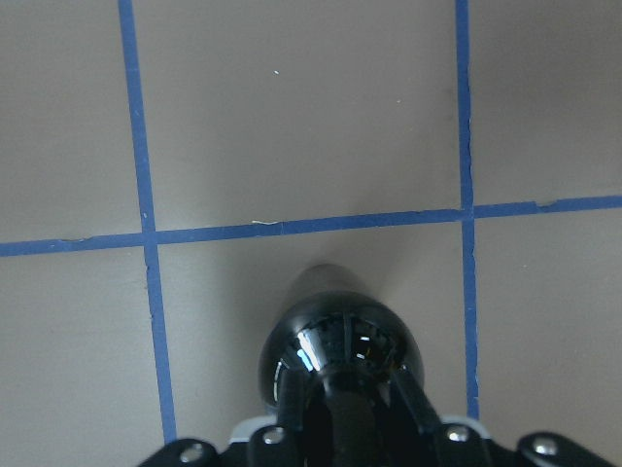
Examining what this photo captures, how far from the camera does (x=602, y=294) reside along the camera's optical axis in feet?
1.184

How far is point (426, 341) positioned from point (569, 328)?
0.118m

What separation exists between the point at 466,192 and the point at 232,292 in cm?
19.6

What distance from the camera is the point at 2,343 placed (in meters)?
0.338

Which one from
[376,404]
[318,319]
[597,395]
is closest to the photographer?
[376,404]

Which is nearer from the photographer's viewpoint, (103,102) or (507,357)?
(103,102)

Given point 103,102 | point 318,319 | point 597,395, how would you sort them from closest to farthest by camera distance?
point 318,319 → point 103,102 → point 597,395

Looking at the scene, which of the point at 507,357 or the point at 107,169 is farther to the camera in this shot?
the point at 507,357

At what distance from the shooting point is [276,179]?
33.7cm

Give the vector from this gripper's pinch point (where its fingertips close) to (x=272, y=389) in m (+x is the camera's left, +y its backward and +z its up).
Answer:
(0.030, -0.033, -0.009)

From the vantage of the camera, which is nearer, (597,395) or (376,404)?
(376,404)

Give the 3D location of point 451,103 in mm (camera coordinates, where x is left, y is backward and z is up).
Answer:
(-103, -339, 97)

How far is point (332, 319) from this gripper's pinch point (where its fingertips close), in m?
0.041

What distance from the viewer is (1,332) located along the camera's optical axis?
0.337 meters

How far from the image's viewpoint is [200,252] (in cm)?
33.9

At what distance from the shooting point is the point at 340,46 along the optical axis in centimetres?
33.0

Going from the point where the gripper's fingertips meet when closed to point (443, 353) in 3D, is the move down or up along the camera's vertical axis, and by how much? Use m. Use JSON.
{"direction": "down", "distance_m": 0.038}

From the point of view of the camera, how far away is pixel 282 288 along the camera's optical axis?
0.345m

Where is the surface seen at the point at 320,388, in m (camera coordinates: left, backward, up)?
(-0.002, -0.165, -0.057)

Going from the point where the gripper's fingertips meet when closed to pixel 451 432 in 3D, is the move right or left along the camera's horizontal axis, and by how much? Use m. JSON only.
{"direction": "right", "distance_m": 0.023}

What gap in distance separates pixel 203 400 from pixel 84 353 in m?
0.097

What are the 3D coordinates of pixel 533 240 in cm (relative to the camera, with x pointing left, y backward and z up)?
(-17.1, -35.3, -0.6)

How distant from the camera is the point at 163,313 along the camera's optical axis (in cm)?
34.2

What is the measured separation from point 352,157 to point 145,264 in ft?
0.575

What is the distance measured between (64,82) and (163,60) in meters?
0.072

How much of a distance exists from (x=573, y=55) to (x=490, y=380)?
261 mm

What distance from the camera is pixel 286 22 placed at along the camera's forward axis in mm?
326
